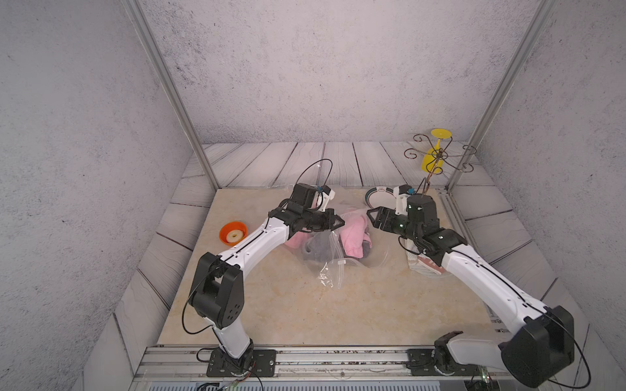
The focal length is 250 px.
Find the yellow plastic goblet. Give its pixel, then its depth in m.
(433, 161), 0.899 m
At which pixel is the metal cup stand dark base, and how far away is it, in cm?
(440, 155), 90.3 cm
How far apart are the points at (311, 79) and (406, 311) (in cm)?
88.3
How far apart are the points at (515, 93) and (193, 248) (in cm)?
134.4
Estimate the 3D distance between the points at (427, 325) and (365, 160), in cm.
71.4
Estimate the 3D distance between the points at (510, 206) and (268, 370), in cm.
97.8
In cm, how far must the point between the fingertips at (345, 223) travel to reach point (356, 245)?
10.2
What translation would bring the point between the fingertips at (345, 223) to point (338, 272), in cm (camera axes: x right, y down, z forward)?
-2.5, 15.9, -1.4
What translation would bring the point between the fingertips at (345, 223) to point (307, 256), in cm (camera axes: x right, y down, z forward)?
-12.8, 11.9, 4.2
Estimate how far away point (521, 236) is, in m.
0.823
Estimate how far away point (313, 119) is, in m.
1.003
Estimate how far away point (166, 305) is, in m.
0.873
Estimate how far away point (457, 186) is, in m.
1.224
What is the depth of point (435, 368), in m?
0.729
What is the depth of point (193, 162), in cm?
107.6
